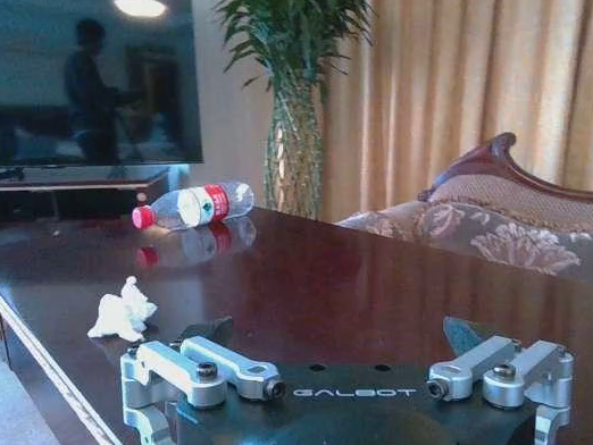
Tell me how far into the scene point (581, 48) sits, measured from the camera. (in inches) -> 71.8 in.
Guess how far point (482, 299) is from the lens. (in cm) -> 44.3 cm.
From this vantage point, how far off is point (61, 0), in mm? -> 2201 mm.
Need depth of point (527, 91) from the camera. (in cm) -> 202.9 cm.
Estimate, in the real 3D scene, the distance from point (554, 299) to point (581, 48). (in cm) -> 187.4 cm.
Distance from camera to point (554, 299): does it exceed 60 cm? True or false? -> False.
